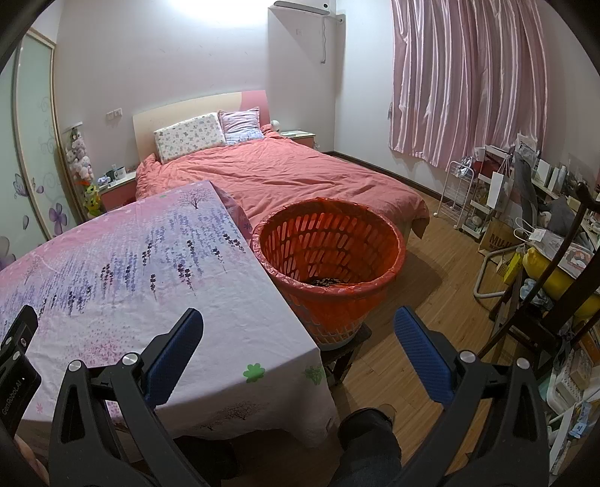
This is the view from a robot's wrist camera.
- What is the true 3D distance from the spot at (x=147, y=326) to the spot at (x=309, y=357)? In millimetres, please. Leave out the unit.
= 207
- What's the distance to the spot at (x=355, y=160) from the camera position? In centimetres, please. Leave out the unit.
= 302.1
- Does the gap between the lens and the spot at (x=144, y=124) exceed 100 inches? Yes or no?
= no
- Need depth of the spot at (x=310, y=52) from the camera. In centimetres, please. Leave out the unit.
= 220.6
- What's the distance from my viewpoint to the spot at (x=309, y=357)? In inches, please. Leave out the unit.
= 9.1
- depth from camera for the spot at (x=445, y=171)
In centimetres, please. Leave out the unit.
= 198.9
